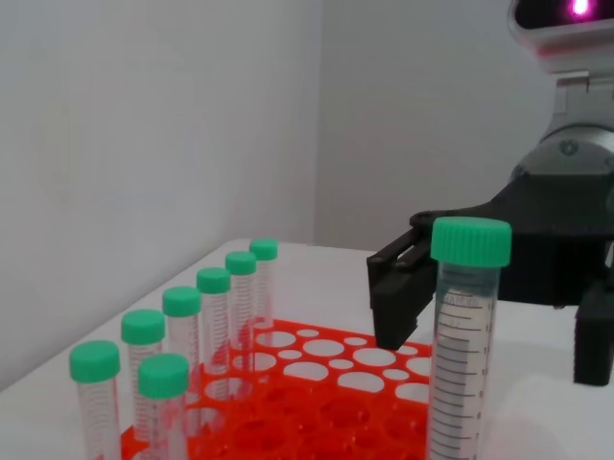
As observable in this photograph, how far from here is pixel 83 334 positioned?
1.761 feet

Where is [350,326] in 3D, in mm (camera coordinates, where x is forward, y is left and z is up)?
(552, -47, -89)

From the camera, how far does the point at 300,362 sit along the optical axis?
386 millimetres

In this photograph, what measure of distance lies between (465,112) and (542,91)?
13.0 cm

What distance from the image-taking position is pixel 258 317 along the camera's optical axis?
1.379ft

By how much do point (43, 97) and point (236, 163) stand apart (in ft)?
1.19

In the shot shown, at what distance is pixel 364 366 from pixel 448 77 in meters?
0.81

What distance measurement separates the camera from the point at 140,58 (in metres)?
0.59

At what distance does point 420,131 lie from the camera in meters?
1.10

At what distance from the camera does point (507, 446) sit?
15.39 inches

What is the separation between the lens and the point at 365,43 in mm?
1100

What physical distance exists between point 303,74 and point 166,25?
449 mm

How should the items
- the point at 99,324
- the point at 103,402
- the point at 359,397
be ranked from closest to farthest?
the point at 103,402, the point at 359,397, the point at 99,324

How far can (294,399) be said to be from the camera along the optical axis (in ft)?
1.14

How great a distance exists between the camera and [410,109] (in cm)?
110.0

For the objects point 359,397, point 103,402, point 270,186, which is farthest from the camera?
point 270,186

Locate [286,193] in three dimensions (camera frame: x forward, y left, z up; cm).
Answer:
(102.1, 2.5, 6.9)

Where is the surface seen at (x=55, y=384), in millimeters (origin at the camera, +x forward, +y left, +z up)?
(452, 188, -117)

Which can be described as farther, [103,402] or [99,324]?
[99,324]

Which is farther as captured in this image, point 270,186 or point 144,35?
point 270,186

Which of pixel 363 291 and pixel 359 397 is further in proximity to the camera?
pixel 363 291

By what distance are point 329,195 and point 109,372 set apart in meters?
0.96

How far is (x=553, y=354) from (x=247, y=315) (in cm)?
28.8
